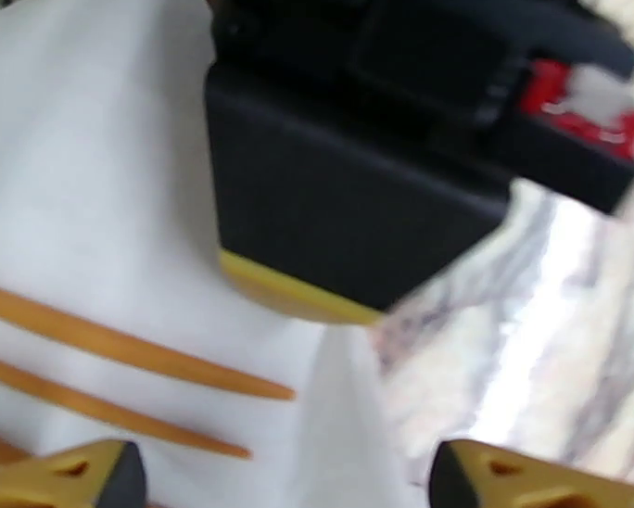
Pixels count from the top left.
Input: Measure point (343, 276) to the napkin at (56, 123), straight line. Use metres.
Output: 0.10 metres
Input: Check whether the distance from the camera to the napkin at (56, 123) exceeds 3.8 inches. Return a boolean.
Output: True
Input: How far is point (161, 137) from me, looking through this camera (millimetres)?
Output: 162 millimetres
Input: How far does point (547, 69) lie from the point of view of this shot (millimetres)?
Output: 69 millimetres
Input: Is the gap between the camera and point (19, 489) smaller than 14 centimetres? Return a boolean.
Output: True
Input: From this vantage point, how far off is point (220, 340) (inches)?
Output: 6 inches
